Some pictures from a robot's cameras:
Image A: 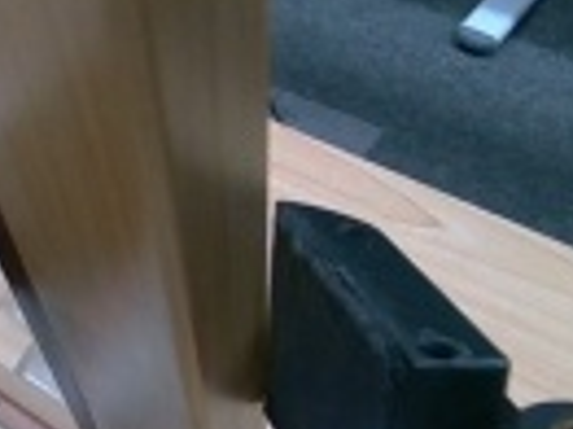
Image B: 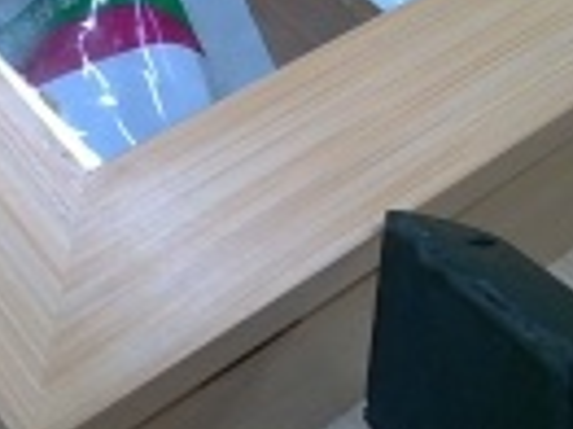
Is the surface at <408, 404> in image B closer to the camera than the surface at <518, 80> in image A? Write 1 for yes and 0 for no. 1
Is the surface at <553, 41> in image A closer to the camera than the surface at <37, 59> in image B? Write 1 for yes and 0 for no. 0
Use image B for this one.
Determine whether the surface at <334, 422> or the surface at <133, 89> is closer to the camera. surface at <133, 89>
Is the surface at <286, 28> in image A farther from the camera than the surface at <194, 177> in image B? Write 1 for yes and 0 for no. 1
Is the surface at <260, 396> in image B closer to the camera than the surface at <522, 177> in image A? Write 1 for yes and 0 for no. 1
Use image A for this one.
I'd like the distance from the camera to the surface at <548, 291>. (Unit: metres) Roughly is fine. 0.4
